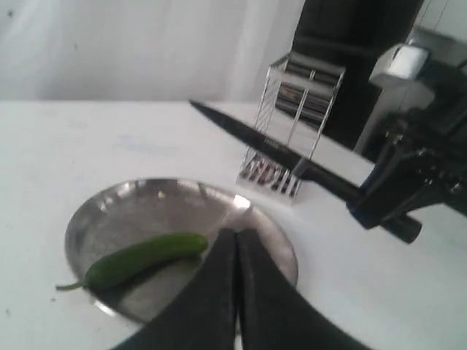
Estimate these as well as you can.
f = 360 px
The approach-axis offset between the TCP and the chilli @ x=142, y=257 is 8.0 inches.
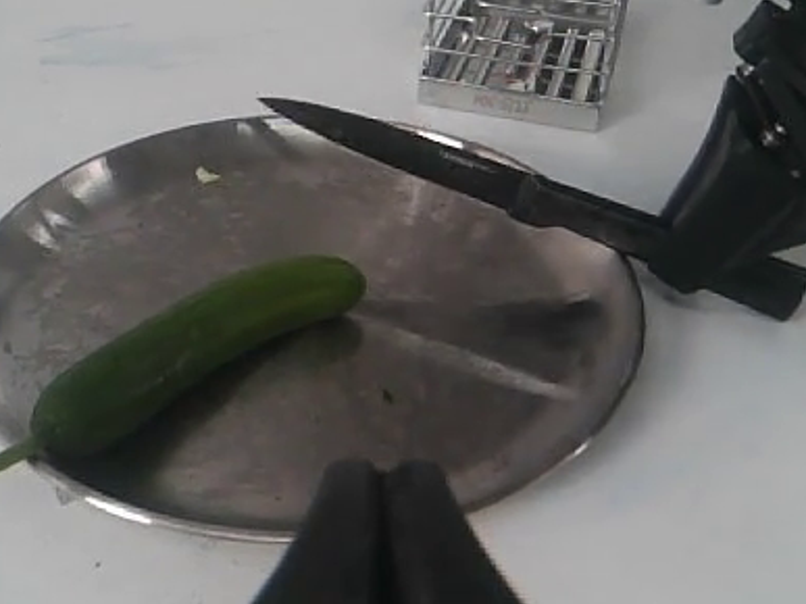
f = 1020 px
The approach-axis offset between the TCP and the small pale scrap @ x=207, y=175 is 13.4 inches.
